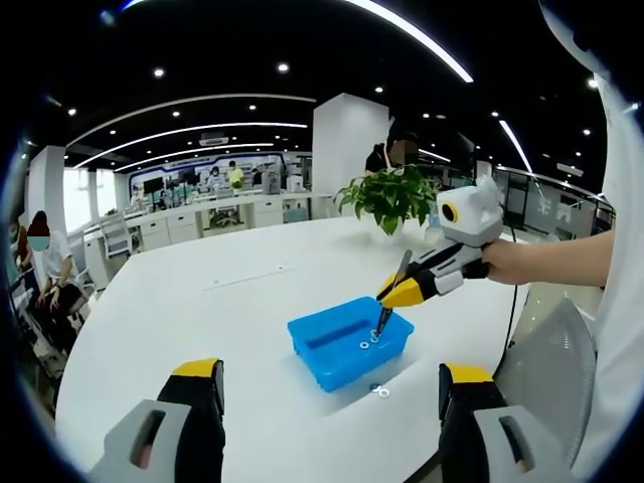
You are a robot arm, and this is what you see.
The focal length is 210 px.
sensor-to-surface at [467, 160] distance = 1.54 m.
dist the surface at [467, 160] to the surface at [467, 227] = 1.94 m.
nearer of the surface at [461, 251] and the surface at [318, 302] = The surface at [461, 251].
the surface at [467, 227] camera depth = 0.20 m.
